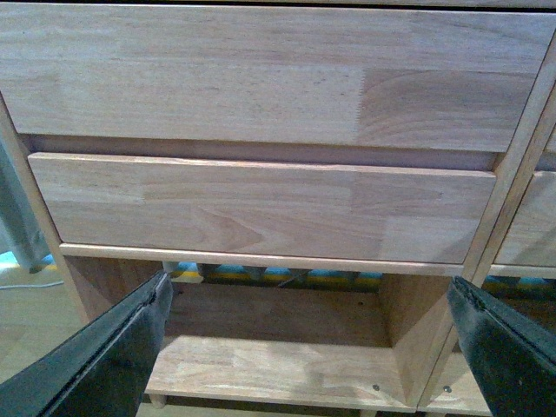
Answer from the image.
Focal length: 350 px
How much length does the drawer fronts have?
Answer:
54.1 cm
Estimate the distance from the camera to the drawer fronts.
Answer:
42.2 cm
